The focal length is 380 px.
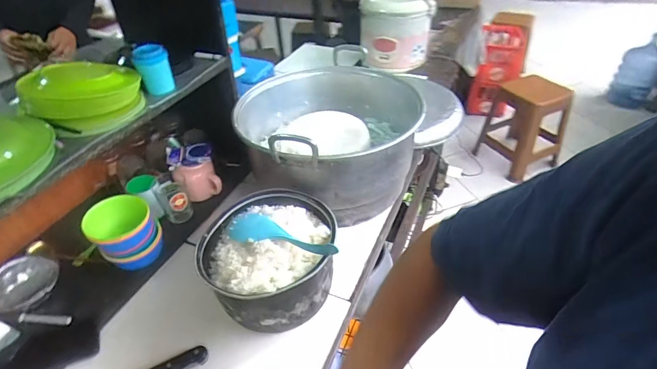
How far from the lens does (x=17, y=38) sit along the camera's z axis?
5.007ft

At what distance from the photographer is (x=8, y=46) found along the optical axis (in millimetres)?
1531

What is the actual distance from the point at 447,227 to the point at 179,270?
24.73 inches

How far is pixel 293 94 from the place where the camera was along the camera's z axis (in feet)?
3.28

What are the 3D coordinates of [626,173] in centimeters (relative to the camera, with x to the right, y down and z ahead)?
(16.1, -0.6, 20.5)

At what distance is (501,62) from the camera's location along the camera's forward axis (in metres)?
2.58

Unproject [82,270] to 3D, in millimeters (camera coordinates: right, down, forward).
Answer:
(-511, 178, 785)

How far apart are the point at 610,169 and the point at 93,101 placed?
679 millimetres

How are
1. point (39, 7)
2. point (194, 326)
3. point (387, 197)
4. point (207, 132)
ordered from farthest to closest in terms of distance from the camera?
point (39, 7)
point (207, 132)
point (387, 197)
point (194, 326)

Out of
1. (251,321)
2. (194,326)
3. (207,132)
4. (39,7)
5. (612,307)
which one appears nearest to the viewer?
(612,307)

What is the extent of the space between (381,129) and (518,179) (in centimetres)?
165.6

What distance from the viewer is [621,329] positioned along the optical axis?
184mm

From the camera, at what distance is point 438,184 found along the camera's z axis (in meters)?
1.98

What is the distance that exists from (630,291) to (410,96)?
889 millimetres

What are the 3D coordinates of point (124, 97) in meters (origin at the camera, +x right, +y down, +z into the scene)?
(-0.331, -0.142, 0.614)

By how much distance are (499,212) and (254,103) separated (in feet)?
2.55

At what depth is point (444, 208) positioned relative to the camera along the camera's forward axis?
2.13m

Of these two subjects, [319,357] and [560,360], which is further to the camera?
[319,357]

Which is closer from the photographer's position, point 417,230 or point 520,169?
point 417,230

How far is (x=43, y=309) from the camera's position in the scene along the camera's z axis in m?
0.72

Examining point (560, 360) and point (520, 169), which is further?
point (520, 169)

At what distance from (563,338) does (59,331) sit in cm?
78.3

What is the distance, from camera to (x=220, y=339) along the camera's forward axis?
0.66m
